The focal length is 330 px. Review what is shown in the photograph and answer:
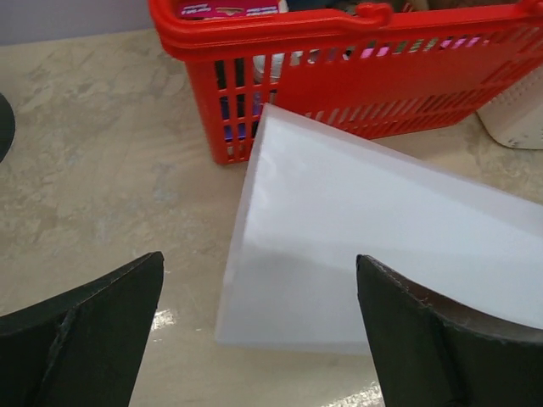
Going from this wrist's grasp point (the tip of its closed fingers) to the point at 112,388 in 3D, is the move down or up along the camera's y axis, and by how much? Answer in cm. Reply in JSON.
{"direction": "down", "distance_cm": 3.2}

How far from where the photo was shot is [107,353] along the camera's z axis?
98 millimetres

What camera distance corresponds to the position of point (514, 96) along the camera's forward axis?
454 millimetres

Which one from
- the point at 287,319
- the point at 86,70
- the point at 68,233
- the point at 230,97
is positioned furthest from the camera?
the point at 86,70

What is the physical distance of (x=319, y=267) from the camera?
8.24 inches

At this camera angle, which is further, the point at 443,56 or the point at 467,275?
the point at 443,56

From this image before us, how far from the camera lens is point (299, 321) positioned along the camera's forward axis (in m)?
0.23

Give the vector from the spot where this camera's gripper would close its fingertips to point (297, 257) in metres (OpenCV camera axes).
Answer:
(0.021, 0.007, 0.056)

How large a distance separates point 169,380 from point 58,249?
192 millimetres

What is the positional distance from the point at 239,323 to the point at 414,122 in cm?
36.8

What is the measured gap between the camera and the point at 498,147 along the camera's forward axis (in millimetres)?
513

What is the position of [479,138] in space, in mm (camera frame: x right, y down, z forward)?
(318, -106, 514)

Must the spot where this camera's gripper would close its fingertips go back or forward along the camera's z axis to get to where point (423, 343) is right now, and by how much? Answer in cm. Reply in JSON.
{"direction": "back", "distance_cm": 6.6}

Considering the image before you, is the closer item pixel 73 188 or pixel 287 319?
pixel 287 319

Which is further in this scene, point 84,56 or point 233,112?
point 84,56

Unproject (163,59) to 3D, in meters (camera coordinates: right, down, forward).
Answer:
(-0.169, -0.218, 0.488)

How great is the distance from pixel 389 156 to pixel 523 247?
116 millimetres

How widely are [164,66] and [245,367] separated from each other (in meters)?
0.42

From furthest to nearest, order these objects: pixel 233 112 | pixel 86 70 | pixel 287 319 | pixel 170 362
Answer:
pixel 86 70 > pixel 170 362 > pixel 233 112 > pixel 287 319

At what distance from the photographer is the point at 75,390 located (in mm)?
82

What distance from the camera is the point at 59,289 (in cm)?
35.7

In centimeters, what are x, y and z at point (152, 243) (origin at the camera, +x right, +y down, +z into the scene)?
(-14.7, 4.4, 38.8)

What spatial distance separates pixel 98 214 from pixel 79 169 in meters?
0.07

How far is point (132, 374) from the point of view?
11.6 centimetres

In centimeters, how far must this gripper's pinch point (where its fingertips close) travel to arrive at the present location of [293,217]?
6.2

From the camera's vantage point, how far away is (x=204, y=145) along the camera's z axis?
445 millimetres

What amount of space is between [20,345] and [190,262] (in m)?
0.33
